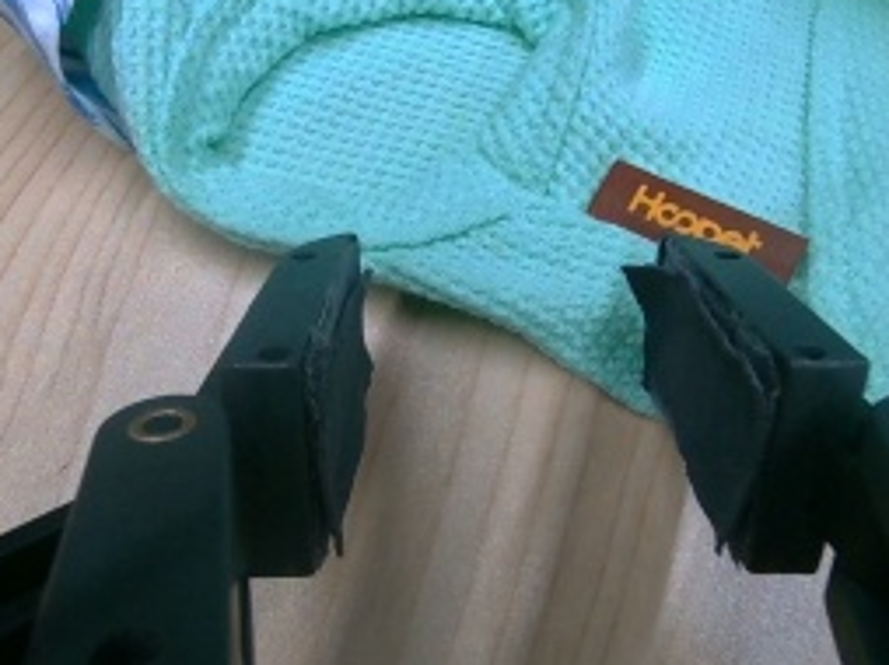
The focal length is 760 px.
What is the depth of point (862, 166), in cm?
12.4
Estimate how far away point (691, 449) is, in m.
0.081
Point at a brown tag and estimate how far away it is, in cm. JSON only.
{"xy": [642, 201], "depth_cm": 10.7}
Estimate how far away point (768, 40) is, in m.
0.136
